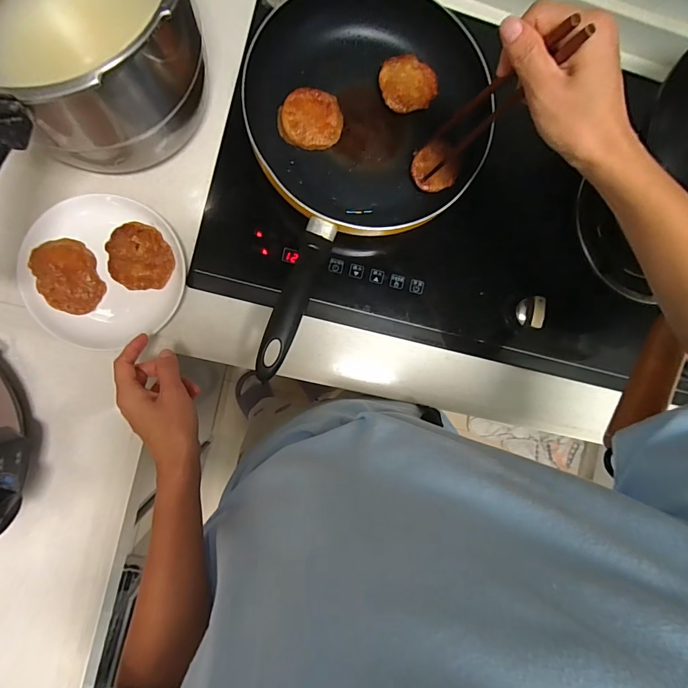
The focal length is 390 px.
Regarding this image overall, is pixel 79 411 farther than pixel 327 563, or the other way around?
pixel 79 411

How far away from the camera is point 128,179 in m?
0.468

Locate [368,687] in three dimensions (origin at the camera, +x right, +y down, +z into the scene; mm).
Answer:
(10, 138, 157)

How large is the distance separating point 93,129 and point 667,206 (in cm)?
50.5

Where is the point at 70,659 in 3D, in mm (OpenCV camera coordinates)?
(-315, 363, 451)

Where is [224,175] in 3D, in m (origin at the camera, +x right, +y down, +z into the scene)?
(-0.146, -0.205, 0.478)

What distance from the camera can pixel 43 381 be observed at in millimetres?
454

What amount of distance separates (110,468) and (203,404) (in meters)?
0.712

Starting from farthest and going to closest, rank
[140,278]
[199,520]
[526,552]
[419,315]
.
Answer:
1. [419,315]
2. [140,278]
3. [199,520]
4. [526,552]

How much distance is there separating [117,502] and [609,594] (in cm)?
49.3

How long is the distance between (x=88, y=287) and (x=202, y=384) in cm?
74.6

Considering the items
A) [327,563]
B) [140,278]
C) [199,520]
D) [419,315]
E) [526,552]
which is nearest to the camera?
[526,552]

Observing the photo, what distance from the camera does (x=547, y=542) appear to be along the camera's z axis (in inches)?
7.77

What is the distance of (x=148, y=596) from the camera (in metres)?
0.316

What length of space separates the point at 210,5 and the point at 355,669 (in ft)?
2.154

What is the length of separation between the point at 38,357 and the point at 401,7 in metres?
0.599

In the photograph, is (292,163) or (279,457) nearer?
(279,457)

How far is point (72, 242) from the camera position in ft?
1.477

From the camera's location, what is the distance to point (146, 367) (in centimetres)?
41.6

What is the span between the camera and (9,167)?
17.71 inches

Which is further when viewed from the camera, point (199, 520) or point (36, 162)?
point (36, 162)

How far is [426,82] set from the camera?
0.482 meters

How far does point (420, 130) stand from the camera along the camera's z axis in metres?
0.485
